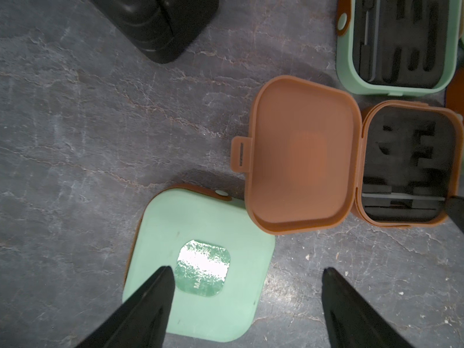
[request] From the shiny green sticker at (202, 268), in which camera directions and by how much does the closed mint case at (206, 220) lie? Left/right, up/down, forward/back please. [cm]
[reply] right 0.4, up 3.6, back 0.3
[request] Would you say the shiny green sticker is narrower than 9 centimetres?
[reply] yes
